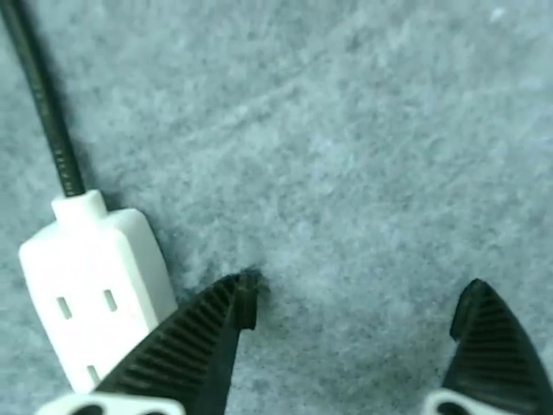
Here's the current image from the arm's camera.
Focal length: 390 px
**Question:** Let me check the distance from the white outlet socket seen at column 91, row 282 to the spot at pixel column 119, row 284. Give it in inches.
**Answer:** 0.3 inches.

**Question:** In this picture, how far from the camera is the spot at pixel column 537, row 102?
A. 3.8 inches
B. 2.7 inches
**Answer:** A. 3.8 inches

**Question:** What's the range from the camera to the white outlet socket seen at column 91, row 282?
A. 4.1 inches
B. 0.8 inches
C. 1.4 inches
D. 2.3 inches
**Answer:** A. 4.1 inches

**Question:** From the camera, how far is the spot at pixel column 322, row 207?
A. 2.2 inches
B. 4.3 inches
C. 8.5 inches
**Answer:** B. 4.3 inches

